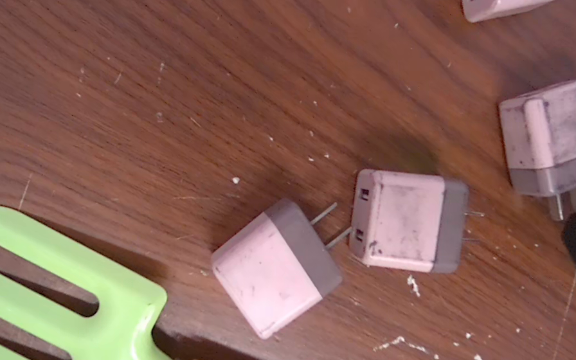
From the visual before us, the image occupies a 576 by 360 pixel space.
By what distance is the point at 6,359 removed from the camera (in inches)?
7.12

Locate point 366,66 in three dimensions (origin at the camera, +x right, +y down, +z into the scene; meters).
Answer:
(0.038, -0.052, 0.215)

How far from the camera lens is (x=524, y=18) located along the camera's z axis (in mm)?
232

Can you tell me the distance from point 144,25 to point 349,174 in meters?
0.116

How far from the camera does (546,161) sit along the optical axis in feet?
0.688

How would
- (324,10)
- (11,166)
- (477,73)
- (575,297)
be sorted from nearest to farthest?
(11,166)
(324,10)
(477,73)
(575,297)

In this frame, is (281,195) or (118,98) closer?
(118,98)

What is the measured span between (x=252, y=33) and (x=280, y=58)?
0.017m

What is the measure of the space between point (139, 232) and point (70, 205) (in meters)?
0.032

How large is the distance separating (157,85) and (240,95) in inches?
1.49

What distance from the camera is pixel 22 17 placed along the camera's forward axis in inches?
6.96

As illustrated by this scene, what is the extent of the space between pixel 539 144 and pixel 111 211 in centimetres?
20.1

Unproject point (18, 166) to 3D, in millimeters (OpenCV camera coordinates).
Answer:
(-117, -5, 180)

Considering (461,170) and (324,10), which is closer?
(324,10)

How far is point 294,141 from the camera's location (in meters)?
0.209

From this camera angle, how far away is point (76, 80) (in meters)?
0.183

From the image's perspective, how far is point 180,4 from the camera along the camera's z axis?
0.628 feet

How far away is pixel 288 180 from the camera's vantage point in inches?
8.27

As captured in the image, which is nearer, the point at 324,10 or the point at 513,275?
the point at 324,10

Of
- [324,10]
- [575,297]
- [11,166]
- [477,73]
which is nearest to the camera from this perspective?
[11,166]

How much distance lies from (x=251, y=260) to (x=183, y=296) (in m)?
0.043

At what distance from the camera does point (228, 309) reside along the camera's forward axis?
0.208 meters

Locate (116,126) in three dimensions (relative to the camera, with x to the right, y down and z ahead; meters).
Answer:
(-0.077, -0.022, 0.189)
